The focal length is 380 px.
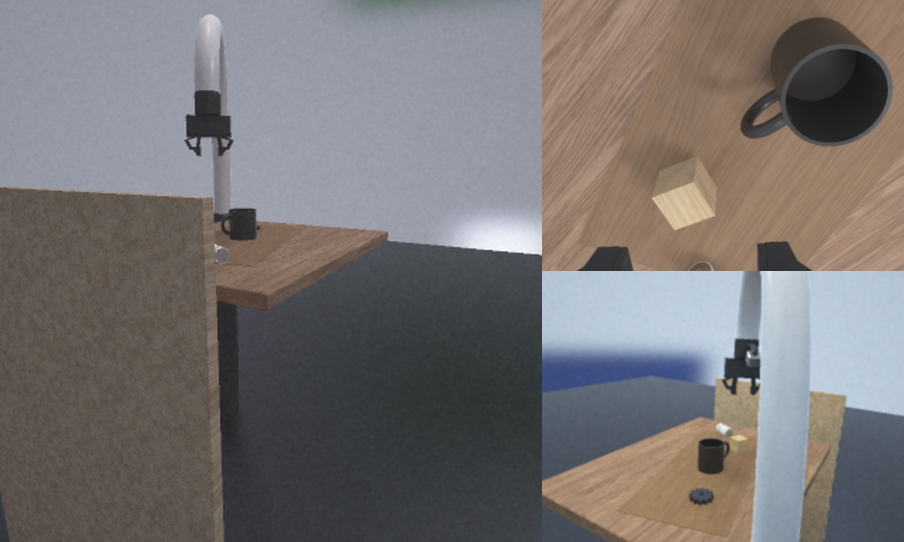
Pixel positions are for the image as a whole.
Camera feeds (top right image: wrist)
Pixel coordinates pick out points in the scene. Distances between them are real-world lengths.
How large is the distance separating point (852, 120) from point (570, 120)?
0.239m

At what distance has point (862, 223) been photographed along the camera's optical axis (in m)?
0.392

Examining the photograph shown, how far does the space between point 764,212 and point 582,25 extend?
24.1 centimetres

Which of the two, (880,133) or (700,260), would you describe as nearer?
(880,133)

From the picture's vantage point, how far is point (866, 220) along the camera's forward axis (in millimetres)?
390

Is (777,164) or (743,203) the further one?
(743,203)

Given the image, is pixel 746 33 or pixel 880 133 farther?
pixel 880 133

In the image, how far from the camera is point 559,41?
0.305m

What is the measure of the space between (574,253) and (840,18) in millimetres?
360

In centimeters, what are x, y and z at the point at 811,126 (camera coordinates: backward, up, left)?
(-27.5, 0.6, -6.4)

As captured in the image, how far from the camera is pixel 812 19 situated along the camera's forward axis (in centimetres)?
28.6

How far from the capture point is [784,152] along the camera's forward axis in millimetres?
350

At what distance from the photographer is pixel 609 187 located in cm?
37.3

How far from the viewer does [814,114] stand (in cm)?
29.5

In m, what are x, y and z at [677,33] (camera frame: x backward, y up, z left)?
(-0.298, 0.080, 0.036)

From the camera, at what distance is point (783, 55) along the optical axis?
0.266 m

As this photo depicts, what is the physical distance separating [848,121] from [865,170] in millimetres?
105
